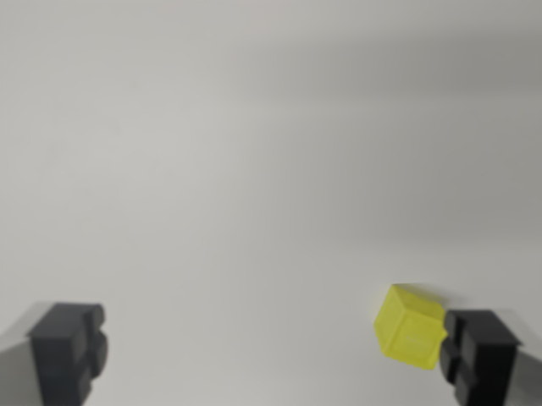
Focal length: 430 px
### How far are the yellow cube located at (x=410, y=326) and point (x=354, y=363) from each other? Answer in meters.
Looks like 0.106 m.

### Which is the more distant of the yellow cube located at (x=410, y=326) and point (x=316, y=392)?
Probably point (x=316, y=392).

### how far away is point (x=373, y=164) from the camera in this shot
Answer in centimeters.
That's 43.7 cm.

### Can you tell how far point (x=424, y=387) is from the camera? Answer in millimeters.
Maybe 502 mm.

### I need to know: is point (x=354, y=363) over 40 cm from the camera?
Yes.

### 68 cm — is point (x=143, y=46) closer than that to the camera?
Yes.

